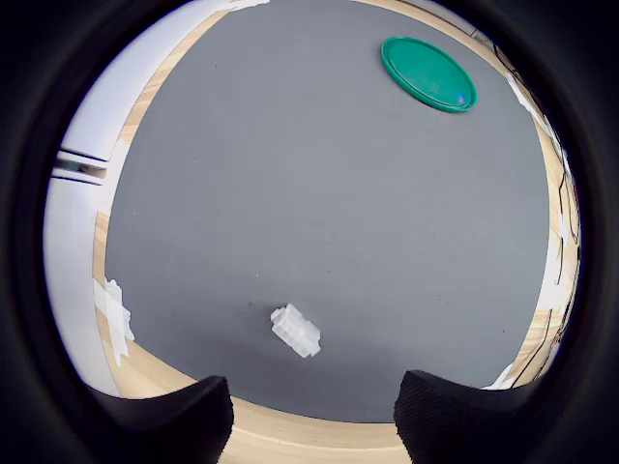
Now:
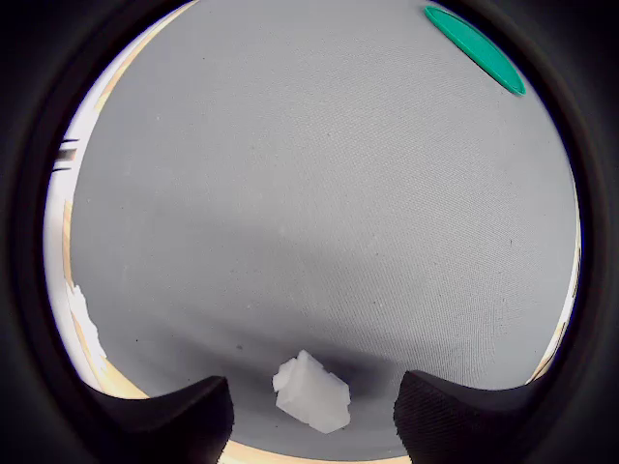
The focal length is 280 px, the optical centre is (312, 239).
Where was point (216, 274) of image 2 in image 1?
[239, 258]
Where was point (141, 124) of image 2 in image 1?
[181, 164]
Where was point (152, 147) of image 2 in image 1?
[193, 182]
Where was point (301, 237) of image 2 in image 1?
[287, 235]
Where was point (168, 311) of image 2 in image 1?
[204, 286]
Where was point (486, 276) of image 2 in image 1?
[412, 258]
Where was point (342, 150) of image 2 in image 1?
[308, 186]
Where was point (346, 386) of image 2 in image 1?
[318, 330]
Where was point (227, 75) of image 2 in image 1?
[240, 137]
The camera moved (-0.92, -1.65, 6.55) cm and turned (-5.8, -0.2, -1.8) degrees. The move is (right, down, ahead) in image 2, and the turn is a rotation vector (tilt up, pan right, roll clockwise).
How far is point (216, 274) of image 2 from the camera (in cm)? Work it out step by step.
Match in image 1: (239, 258)
Lens distortion: too large to triangulate
Depth by eye: about 8.2 cm
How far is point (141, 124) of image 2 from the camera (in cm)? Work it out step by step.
Match in image 1: (181, 164)
Lens distortion: too large to triangulate
Depth by eye: about 7.7 cm
